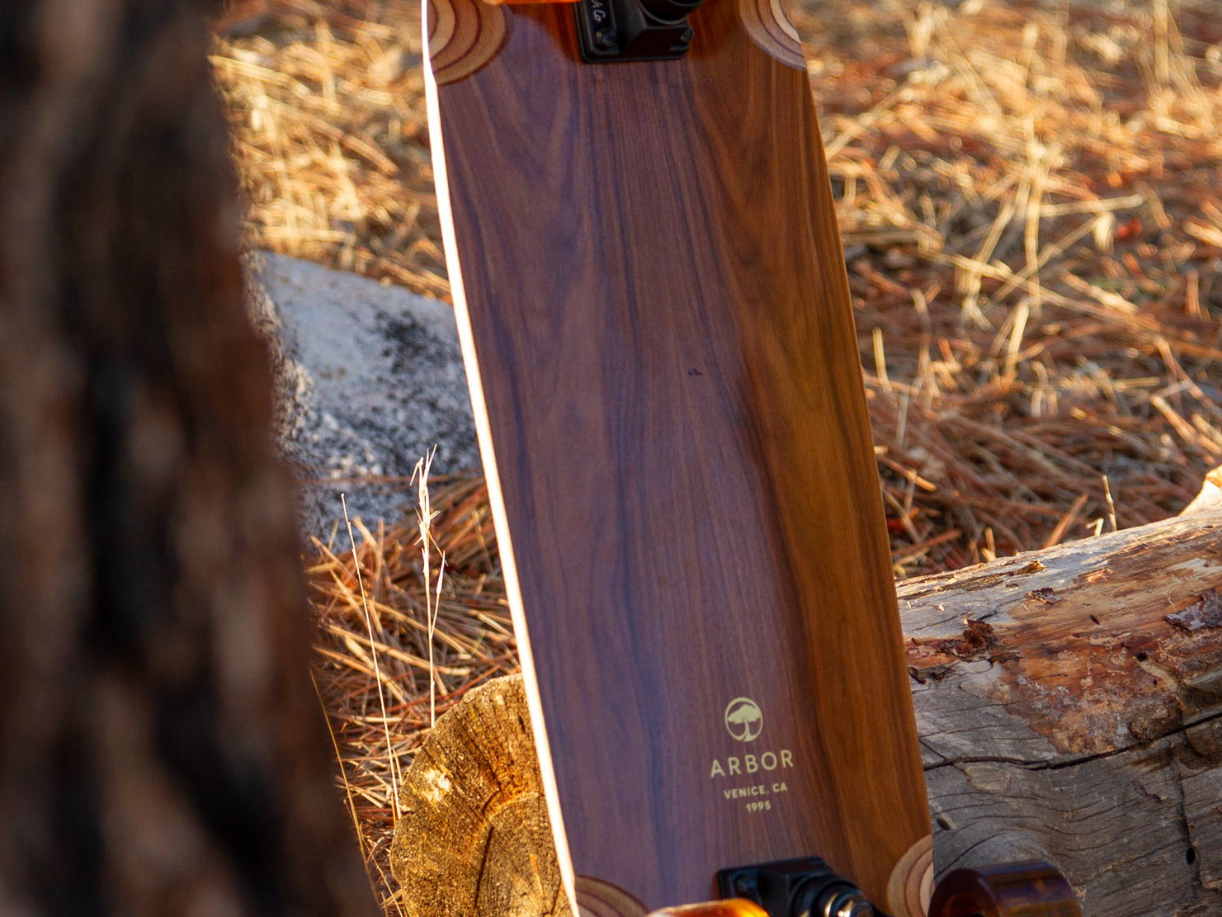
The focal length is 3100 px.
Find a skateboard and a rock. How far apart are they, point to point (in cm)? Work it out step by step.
Skateboard: pixel (696, 514), depth ≈ 151.7 cm
Rock: pixel (360, 388), depth ≈ 215.0 cm
Gap across the image ≈ 20.1 cm
Depth gap = 215.0 − 151.7 = 63.3 cm
Straight-line distance = √(gap across the image² + depth gap²) = √(20.1² + 63.3²) = 66.4 cm
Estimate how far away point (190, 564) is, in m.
0.971
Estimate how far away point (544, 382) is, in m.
1.507
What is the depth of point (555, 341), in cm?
151.3
